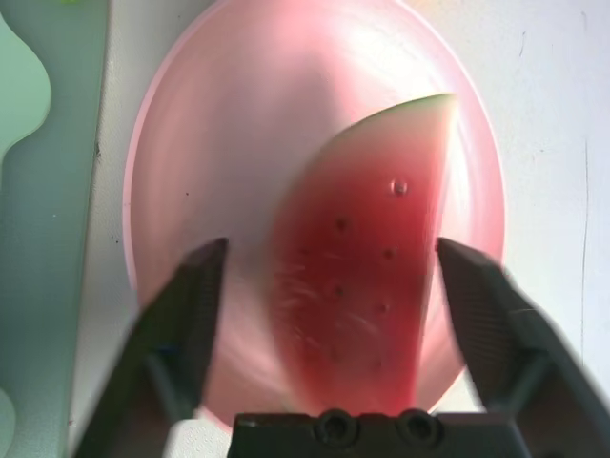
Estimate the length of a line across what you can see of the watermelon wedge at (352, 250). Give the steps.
True size ≈ 5.6 cm
Endpoints: (270, 240), (431, 260)
Size in the image = √((431 - 270)² + (260 - 240)²) = 162 px
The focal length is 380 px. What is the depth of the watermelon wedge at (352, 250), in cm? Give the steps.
Depth = focal length × true size / size in the image = 380 × 5.6 / 162 = 13.1 cm
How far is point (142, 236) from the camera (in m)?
0.123
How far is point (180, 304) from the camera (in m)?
0.088
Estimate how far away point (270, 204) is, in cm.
14.4
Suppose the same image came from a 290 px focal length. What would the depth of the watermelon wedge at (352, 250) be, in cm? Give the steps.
Depth = focal length × true size / size in the image = 290 × 5.6 / 162 = 10.0 cm
